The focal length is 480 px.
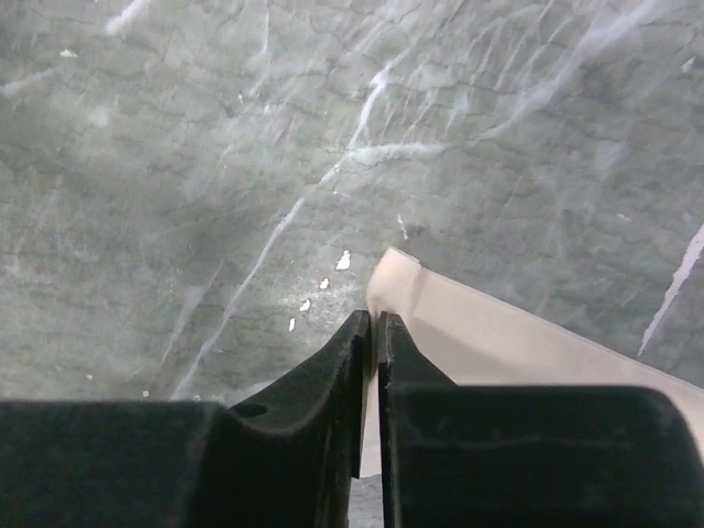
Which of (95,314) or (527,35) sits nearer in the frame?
(527,35)

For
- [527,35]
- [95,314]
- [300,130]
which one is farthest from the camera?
[95,314]

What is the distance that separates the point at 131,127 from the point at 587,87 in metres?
0.142

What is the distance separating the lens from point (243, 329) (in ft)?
0.569

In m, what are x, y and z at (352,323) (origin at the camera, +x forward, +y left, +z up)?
(0.134, 0.000, -0.017)

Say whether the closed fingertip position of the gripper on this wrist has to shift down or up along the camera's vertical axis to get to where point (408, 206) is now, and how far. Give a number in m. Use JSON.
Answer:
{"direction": "up", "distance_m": 0.036}

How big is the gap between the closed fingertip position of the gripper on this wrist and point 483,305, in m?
0.036

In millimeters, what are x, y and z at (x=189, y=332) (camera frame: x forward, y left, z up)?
(178, 58, -25)

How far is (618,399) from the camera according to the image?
0.107ft

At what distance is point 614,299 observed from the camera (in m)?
0.145

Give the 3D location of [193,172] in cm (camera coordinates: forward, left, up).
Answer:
(16.1, 5.1, 3.0)

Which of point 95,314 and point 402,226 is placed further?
point 95,314

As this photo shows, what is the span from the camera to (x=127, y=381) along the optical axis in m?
0.189

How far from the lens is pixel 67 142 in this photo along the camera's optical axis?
0.545 feet

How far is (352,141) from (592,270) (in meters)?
0.085

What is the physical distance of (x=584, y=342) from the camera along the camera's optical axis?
15.1 cm

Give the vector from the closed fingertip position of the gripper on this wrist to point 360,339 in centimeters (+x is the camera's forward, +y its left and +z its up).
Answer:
(-2.3, 0.5, -0.2)

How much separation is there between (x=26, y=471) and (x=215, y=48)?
0.462 feet

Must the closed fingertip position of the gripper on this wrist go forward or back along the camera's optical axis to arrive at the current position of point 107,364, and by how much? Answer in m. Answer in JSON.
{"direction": "forward", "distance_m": 0.040}

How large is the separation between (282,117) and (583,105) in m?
0.090

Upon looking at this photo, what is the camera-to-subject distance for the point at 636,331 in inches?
5.75

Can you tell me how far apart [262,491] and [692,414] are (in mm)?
161

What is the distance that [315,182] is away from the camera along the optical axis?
0.153 m

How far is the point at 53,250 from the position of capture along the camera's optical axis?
0.179 meters

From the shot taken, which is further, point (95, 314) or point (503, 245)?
point (95, 314)

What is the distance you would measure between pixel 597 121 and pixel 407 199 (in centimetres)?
6.0

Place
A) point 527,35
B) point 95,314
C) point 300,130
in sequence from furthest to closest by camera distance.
point 95,314 → point 300,130 → point 527,35
